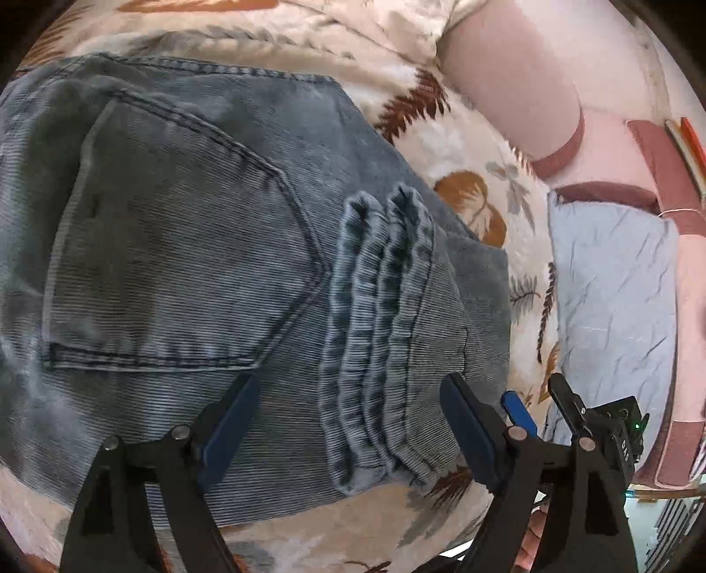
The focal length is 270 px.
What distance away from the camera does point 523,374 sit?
28.2 centimetres

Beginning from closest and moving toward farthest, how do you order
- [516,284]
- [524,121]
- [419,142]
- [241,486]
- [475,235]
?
[241,486] → [419,142] → [475,235] → [516,284] → [524,121]

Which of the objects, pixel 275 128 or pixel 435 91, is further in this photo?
pixel 435 91

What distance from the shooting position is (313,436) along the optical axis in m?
0.115

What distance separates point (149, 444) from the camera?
0.189 feet

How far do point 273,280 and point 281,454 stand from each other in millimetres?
77

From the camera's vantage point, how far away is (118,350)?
2.70 inches

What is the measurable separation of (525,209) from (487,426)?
0.398 m

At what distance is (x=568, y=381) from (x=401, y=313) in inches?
20.39

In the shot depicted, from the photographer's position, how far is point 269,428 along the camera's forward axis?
10.5 centimetres

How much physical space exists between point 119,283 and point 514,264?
354 millimetres

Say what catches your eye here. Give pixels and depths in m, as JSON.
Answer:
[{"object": "jeans", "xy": [185, 247], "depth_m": 0.088}, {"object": "bed", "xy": [446, 146], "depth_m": 0.223}]

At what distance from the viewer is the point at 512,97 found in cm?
28.4

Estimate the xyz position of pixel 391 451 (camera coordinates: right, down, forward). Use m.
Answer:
(0.020, 0.070, 0.114)

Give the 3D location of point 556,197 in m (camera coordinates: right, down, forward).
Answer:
(0.474, -0.241, 0.449)

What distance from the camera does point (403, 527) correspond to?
16.3 centimetres

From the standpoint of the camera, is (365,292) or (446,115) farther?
(446,115)

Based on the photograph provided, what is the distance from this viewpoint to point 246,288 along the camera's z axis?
0.104 m
